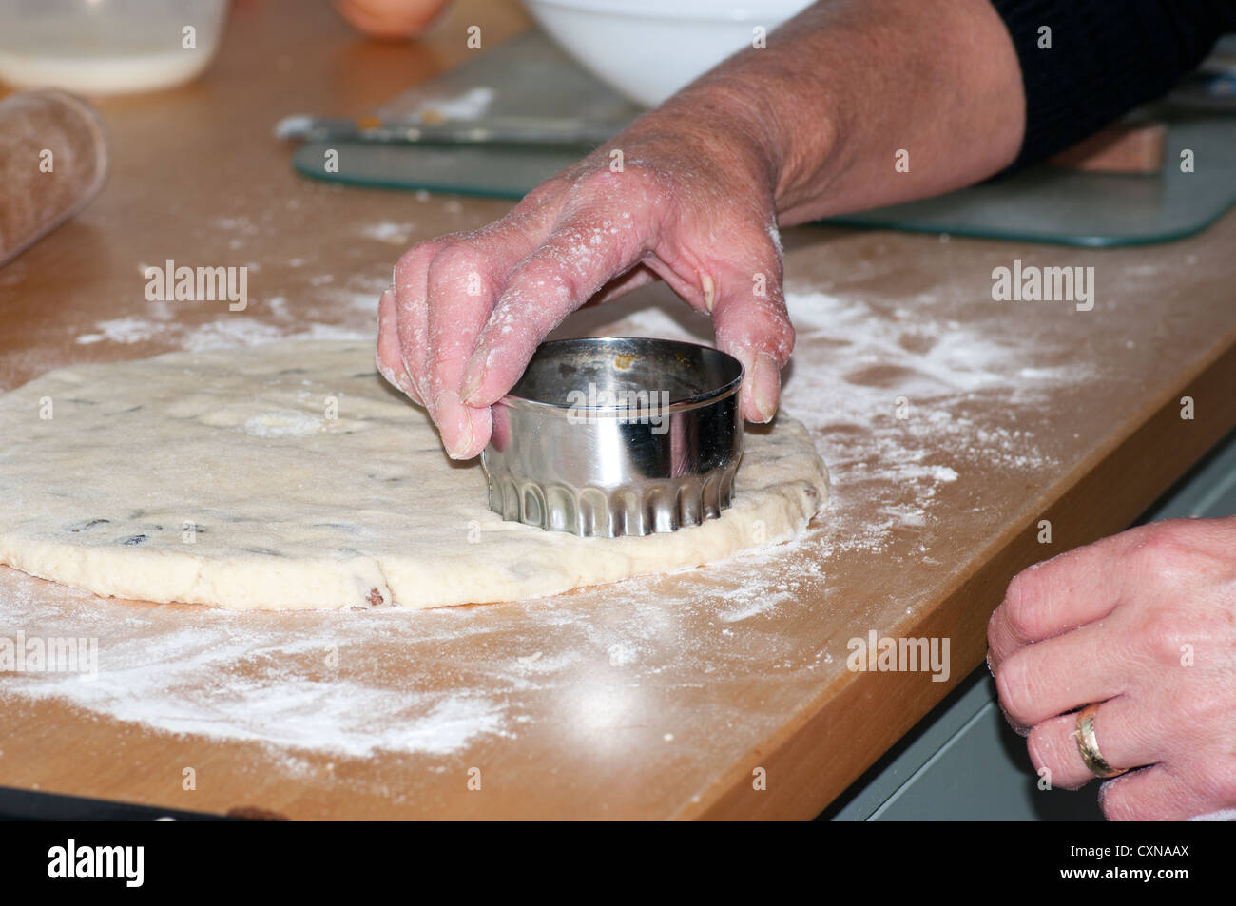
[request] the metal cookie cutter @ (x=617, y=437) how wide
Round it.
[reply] Just about 7 centimetres.
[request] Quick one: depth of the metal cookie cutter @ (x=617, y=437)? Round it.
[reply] 54 centimetres or so.
